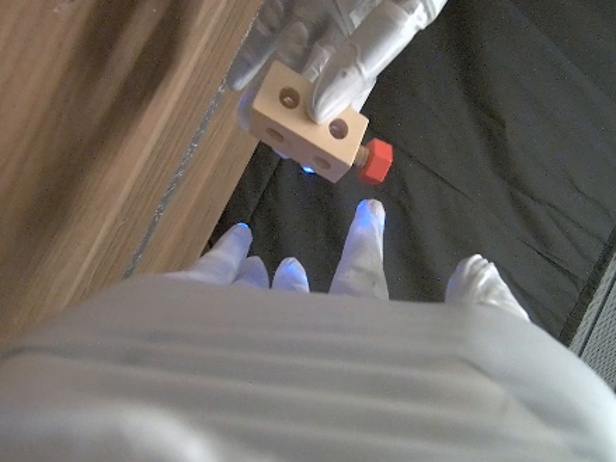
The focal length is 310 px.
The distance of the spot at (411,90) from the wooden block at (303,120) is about 0.582 m.
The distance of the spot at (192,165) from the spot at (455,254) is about 0.557 m.
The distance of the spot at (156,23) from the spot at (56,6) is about 0.078 m.
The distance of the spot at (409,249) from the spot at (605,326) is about 1.162 m.
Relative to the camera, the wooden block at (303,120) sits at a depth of 0.187 m.
